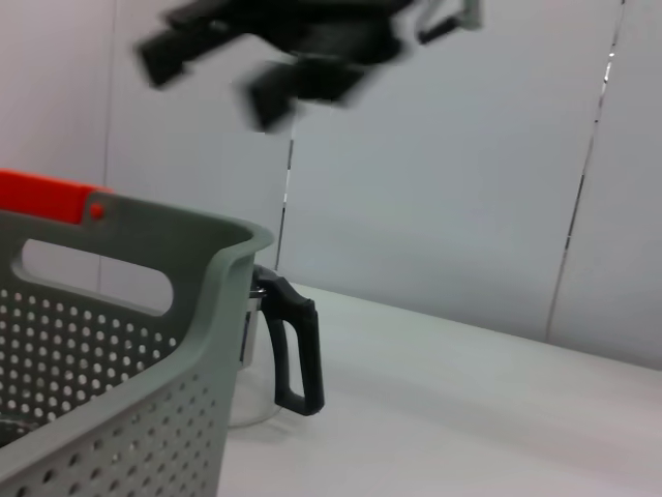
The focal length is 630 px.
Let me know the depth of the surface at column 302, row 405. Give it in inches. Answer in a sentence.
From the viewpoint of this photo, the surface at column 302, row 405 is 19.8 inches away.
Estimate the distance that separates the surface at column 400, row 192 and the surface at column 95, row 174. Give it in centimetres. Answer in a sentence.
The surface at column 95, row 174 lies at a distance from the surface at column 400, row 192 of about 43.8 centimetres.
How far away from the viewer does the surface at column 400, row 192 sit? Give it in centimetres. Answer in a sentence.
The camera is separated from the surface at column 400, row 192 by 85.8 centimetres.
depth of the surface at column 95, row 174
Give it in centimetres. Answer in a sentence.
The surface at column 95, row 174 is at a depth of 53.7 centimetres.
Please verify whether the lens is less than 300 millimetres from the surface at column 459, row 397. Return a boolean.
False
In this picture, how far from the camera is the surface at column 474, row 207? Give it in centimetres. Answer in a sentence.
Seen from the camera, the surface at column 474, row 207 lies at a depth of 83.6 centimetres.
